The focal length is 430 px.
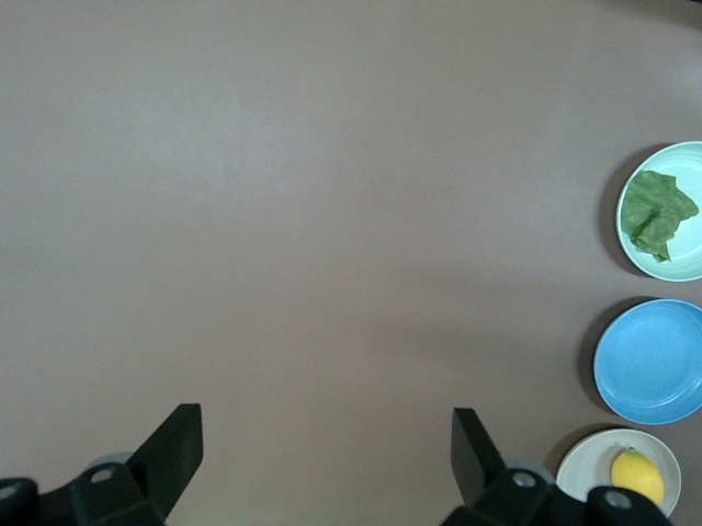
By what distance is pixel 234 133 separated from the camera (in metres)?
0.599

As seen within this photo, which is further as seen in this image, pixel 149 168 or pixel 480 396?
pixel 480 396

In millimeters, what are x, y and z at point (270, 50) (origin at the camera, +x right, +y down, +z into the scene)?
(-116, -300, 584)

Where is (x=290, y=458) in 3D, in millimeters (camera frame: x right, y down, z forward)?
(-102, 304, 673)

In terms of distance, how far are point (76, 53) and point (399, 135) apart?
1.510ft

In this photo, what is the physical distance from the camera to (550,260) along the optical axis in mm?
633

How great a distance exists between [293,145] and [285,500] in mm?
557

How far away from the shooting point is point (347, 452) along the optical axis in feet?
2.206

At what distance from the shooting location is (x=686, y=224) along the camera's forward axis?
2.036ft

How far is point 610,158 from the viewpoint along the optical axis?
2.007 feet

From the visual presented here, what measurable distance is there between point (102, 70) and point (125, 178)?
0.485 feet

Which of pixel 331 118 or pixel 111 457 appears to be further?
pixel 111 457

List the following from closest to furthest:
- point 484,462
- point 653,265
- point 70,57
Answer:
point 484,462
point 70,57
point 653,265

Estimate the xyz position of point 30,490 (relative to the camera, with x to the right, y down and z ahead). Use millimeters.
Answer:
(-76, 52, 99)

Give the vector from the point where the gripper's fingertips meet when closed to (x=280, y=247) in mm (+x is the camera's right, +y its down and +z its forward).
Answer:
(-98, -92, 460)

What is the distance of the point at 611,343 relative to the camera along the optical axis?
0.642m

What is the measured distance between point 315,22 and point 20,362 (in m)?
0.666

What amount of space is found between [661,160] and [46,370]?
0.962 m

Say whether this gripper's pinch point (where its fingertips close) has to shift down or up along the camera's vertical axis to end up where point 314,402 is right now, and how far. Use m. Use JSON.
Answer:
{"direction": "down", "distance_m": 0.148}

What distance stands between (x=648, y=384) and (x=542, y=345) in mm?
179

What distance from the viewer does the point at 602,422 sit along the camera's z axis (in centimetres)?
67.2

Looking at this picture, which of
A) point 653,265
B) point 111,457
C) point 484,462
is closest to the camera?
point 484,462

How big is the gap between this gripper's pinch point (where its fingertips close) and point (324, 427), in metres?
0.538

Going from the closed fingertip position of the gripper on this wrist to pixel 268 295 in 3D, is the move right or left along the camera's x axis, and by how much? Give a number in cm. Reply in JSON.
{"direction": "left", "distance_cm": 11.8}

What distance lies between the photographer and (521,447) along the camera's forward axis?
0.676m

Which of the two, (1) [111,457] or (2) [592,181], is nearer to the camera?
(2) [592,181]

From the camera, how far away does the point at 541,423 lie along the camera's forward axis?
670 millimetres
